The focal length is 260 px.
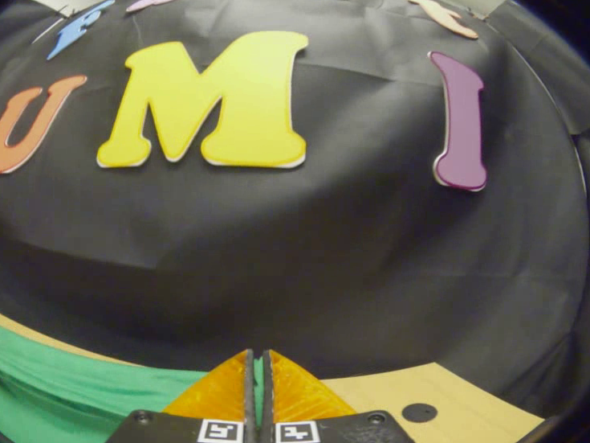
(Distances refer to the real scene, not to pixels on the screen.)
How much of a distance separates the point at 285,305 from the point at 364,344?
0.153 meters

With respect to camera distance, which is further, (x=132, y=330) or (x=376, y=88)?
(x=376, y=88)

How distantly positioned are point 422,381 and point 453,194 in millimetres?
353

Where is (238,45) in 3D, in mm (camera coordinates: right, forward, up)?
(-85, 342, 357)

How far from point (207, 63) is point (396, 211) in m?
0.402

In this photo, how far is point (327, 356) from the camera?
34.6 centimetres

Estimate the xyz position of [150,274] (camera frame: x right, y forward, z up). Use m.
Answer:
(-0.198, 0.305, -0.081)

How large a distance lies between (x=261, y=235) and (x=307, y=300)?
0.395ft

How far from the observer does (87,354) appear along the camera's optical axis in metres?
0.265

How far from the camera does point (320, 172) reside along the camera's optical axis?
331mm

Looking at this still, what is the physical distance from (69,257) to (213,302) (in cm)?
24.9

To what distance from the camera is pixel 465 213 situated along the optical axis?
357 mm

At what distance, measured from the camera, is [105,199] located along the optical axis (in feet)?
0.983

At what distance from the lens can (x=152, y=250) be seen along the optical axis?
0.305m

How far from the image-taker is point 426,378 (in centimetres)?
32.2

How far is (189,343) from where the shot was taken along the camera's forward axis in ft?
1.054

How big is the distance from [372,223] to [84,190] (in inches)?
17.16

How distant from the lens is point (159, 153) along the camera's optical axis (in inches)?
12.52

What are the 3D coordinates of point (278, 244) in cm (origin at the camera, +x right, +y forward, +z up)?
(-2.0, 33.0, -3.4)
